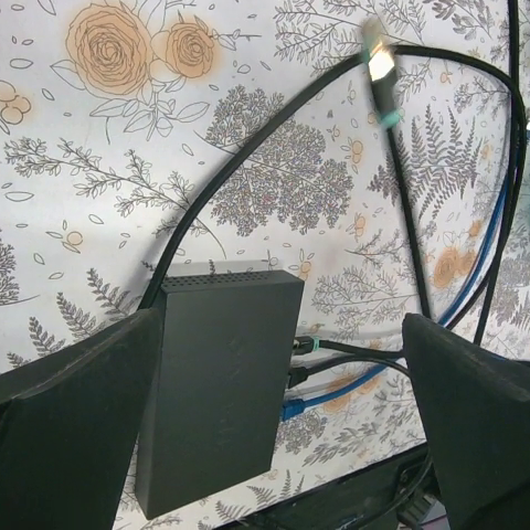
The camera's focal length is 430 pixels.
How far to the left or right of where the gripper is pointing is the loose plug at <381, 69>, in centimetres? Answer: Right 7.0 centimetres.
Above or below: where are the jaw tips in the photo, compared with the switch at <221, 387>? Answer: Above.
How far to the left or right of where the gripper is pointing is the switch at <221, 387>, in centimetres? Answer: Left 3.9 centimetres.
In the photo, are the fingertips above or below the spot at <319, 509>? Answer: Above.
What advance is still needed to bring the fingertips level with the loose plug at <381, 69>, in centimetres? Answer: 22.7 centimetres.
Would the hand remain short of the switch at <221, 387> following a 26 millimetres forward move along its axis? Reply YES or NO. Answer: YES.
